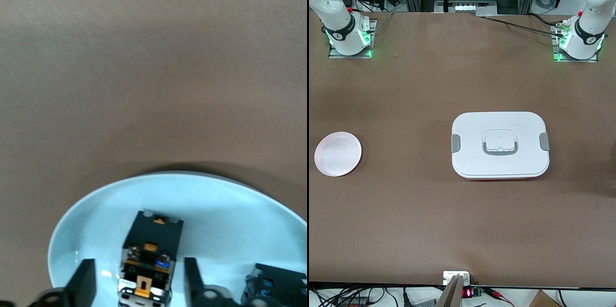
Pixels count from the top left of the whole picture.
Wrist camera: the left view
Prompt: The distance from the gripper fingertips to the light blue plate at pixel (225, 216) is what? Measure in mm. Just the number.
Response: 61

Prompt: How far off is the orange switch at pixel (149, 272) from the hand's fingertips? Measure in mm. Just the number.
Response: 29

